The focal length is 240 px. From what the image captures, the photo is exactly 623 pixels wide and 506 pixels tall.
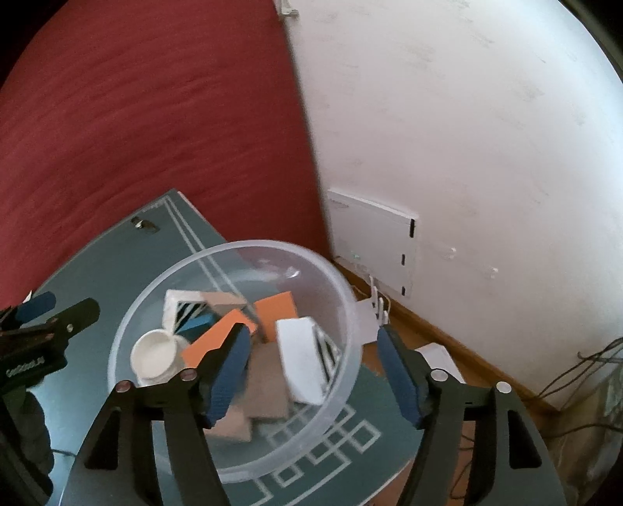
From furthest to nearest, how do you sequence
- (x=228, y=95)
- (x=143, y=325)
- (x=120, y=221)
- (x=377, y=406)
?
(x=228, y=95) > (x=120, y=221) > (x=143, y=325) > (x=377, y=406)

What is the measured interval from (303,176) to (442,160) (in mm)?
548

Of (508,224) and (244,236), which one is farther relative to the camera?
(244,236)

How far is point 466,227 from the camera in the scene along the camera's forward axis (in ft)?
1.740

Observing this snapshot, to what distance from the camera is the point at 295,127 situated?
0.781 metres

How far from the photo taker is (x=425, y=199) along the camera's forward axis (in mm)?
598

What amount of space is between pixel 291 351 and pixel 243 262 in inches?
5.33

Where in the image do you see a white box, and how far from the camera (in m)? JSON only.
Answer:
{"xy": [300, 350], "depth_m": 0.148}

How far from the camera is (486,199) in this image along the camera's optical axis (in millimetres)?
444

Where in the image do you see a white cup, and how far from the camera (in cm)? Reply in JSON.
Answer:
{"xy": [155, 356], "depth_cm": 16.1}

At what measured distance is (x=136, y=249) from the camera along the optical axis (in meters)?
0.365

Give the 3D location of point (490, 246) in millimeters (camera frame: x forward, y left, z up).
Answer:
(489, -452, 46)

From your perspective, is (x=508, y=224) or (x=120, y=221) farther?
(x=120, y=221)

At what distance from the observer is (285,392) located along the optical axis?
0.145 meters

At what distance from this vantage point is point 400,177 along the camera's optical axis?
2.074 ft

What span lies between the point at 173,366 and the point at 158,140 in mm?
652

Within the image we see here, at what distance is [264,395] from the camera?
14.3 centimetres

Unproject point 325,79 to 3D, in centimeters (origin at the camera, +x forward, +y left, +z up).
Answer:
(61.4, -4.2, 60.1)

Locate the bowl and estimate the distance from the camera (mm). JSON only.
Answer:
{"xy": [350, 295], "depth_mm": 178}

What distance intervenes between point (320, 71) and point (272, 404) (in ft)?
2.842
